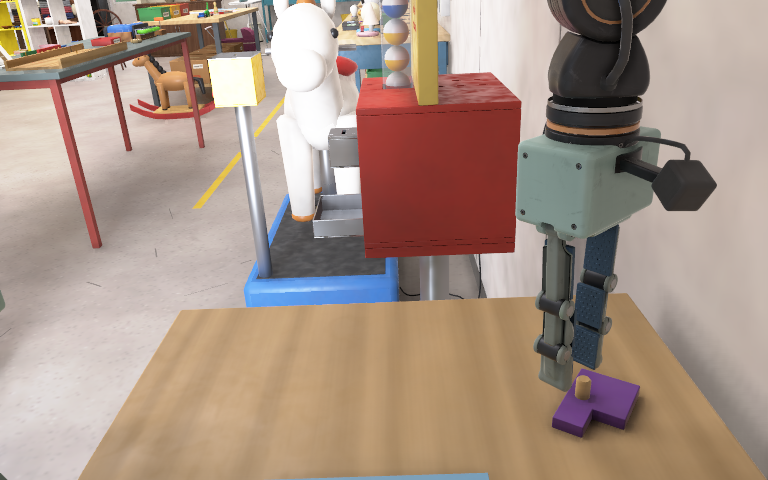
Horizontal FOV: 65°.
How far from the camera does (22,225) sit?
335.8 cm

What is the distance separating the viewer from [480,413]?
1.822 feet

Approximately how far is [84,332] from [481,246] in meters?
1.835

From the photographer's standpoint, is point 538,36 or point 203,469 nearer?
point 203,469

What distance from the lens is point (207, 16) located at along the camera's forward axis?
615.5 centimetres

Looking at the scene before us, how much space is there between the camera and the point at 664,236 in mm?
729

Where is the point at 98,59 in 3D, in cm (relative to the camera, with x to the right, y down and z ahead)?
(-144.0, -91.0, 303.9)

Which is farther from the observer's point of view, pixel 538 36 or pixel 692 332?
pixel 538 36

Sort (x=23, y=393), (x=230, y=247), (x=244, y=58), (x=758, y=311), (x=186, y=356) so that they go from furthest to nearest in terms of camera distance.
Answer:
(x=230, y=247) > (x=23, y=393) > (x=244, y=58) > (x=186, y=356) > (x=758, y=311)

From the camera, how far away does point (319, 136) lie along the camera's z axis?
7.331 ft

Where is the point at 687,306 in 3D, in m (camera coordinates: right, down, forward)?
(0.341, 0.075, 0.677)

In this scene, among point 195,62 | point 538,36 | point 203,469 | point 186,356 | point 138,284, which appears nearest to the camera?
point 203,469

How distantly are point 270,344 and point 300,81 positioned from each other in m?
1.302

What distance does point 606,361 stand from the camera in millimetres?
619

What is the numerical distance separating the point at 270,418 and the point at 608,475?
29.7 cm

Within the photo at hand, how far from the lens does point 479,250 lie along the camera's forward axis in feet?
3.427

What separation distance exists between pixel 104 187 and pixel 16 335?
1829mm

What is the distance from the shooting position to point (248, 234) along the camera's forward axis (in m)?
3.089

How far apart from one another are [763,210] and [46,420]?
196.6 centimetres

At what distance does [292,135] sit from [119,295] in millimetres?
1043

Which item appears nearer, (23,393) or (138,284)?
(23,393)

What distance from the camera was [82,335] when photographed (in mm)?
2267

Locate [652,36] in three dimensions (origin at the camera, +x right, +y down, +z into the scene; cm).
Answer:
(32.9, -25.0, 73.9)
